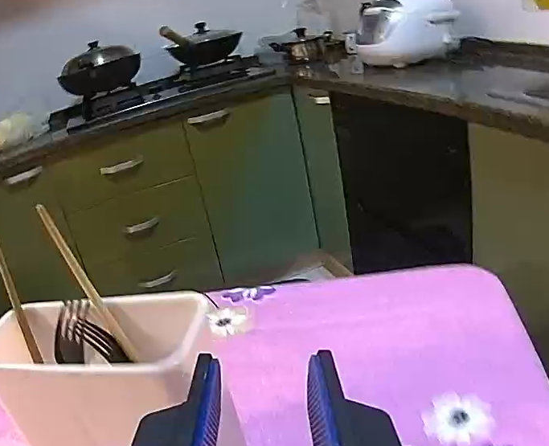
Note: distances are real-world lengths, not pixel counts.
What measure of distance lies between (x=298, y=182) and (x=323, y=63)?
459 millimetres

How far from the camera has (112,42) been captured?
1920 millimetres

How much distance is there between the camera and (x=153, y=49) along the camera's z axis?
199.2 centimetres

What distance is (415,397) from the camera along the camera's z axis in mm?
366

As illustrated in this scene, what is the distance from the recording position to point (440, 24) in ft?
4.37

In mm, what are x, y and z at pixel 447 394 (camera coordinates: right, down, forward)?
(138, 134, 360)

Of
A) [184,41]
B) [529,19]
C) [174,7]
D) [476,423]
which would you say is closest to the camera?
[476,423]

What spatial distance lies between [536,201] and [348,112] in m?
0.69

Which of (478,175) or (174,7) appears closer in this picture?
(478,175)

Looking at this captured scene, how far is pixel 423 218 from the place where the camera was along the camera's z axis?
1202 millimetres

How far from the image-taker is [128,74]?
168.5 centimetres

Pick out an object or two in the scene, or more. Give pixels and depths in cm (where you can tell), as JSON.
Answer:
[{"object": "rice cooker", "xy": [409, 27], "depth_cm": 130.9}, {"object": "dark counter", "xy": [424, 73]}, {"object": "dark fork", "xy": [81, 333], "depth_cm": 28.1}, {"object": "holder", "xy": [93, 389], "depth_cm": 22.7}]

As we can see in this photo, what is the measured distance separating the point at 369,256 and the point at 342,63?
677mm

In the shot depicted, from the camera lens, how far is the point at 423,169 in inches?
44.45

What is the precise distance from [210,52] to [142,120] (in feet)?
1.38

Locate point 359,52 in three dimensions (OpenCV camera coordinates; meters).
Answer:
(0.259, -0.517, 1.429)

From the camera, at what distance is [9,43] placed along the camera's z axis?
1.77 meters

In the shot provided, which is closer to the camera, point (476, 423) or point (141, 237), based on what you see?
point (476, 423)
